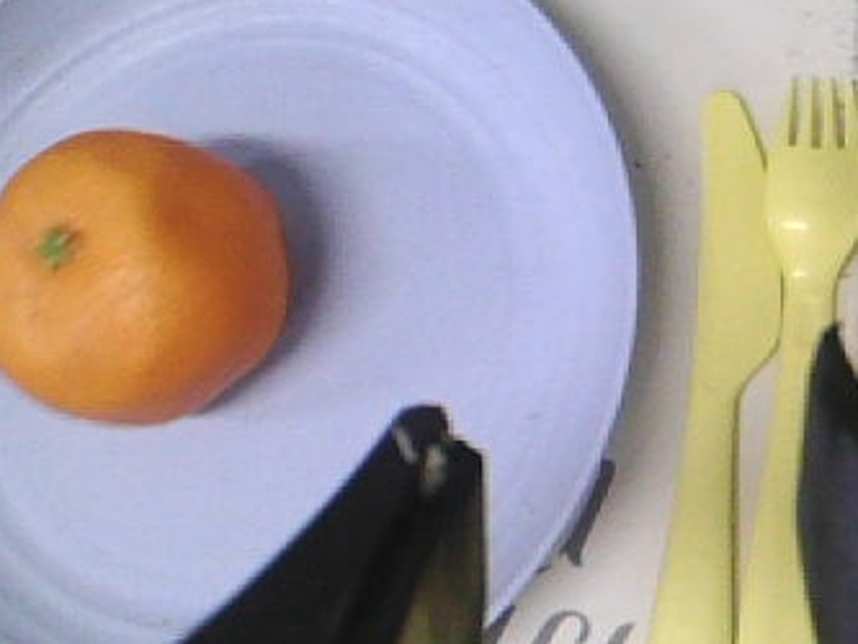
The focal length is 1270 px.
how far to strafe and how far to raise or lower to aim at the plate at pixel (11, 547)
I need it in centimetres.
left by 15.6 and down by 14.0
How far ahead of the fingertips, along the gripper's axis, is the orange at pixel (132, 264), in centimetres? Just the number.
15.1
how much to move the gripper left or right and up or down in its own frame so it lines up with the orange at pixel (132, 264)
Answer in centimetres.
left by 10.7 and down by 5.1
